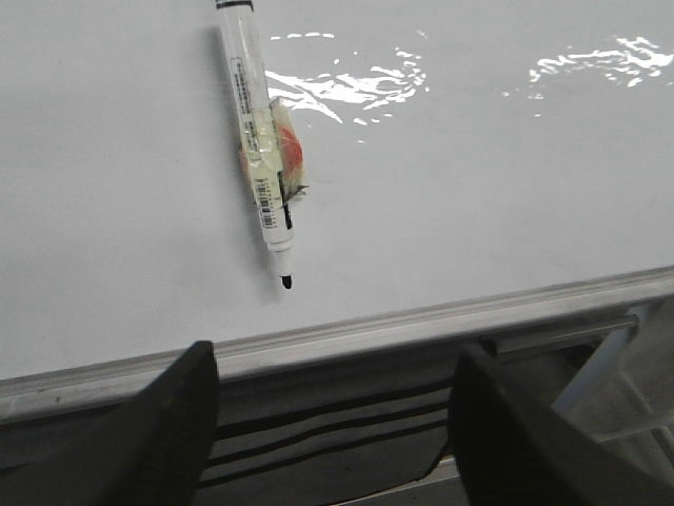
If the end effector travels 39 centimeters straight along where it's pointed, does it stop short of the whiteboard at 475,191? No.
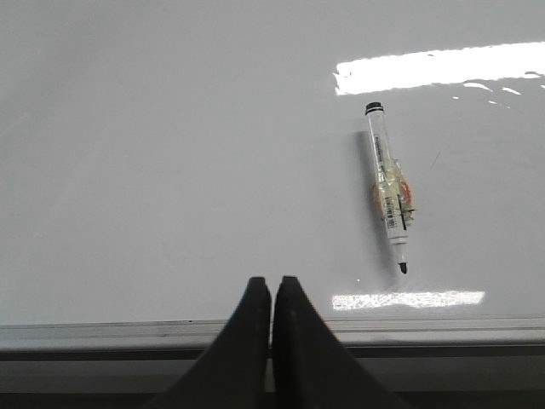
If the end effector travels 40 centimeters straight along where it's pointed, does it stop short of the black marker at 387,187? No.
